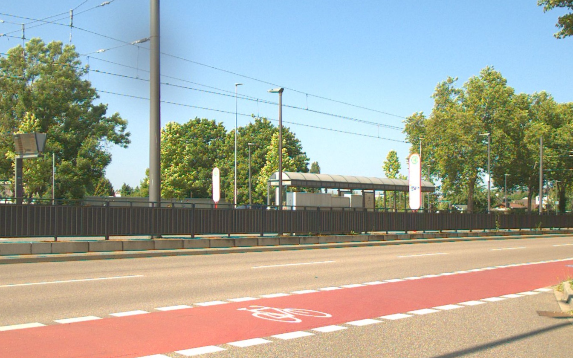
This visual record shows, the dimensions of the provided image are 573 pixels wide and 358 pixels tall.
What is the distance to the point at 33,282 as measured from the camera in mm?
12157

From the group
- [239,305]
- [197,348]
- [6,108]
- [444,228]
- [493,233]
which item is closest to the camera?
[197,348]

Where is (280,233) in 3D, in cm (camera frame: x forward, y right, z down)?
(2202, -19, 168)

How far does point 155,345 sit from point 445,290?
6795 millimetres

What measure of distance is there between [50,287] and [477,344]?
7276mm

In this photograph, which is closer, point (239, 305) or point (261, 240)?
point (239, 305)

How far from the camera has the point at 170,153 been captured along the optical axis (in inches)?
2285

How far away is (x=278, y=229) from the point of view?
22009mm

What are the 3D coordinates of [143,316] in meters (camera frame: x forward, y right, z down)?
(8.94, -1.88, 1.71)

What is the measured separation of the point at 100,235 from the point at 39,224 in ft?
5.42

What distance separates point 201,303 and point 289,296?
68.2 inches

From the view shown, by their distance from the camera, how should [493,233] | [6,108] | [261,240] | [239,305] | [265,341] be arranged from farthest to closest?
1. [6,108]
2. [493,233]
3. [261,240]
4. [239,305]
5. [265,341]

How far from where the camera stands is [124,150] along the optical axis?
6757 centimetres

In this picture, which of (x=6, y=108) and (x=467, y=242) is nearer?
(x=467, y=242)

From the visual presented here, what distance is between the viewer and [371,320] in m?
9.23

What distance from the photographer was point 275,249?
2101 centimetres

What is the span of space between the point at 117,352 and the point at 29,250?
31.2 feet

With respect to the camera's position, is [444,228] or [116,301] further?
[444,228]

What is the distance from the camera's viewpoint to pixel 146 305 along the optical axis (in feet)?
32.4

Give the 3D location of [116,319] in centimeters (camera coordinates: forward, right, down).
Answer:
(863, -215, 169)

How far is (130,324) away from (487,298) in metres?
6.22

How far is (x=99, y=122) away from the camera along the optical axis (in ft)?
230

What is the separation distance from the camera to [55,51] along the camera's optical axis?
203 feet
